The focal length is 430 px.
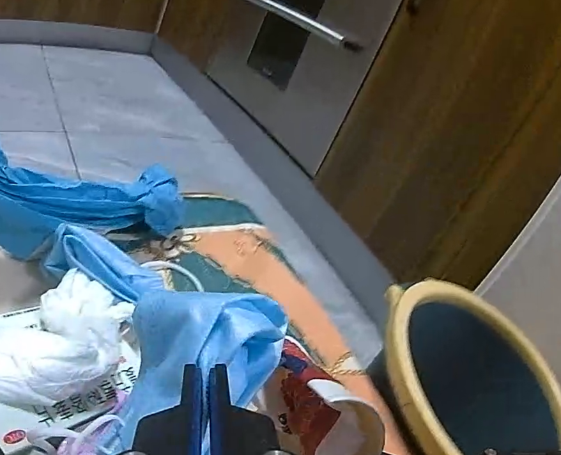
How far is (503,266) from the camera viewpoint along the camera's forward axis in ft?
1.544

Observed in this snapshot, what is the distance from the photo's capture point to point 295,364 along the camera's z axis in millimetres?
192

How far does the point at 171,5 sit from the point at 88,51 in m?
0.358

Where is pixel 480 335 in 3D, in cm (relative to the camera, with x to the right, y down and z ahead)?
(22.8, 11.2, 43.2)

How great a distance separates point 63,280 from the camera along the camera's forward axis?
0.210 metres

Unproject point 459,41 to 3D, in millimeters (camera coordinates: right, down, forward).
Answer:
(300, -305, 609)

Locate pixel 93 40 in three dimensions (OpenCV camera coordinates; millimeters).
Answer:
(-674, -739, 1408)

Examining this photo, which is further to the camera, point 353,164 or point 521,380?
point 353,164

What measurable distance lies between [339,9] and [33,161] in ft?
2.275

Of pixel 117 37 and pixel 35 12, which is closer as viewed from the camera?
pixel 35 12

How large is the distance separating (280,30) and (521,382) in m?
0.886

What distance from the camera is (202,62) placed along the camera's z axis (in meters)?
1.264

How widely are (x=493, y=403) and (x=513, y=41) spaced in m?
0.502

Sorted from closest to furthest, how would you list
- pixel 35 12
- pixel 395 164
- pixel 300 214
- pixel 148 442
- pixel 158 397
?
pixel 148 442 < pixel 158 397 < pixel 395 164 < pixel 300 214 < pixel 35 12

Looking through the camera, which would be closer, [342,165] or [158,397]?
[158,397]

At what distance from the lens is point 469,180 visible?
0.617m

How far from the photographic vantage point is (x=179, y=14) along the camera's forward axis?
139.1cm

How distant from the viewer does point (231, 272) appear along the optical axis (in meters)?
0.341

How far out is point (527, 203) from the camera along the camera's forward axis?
54.2 centimetres

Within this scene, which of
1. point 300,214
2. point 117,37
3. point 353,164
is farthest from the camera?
point 117,37

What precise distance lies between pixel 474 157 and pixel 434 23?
24.1 cm

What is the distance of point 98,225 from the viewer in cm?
27.1

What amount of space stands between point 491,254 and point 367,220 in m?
0.253
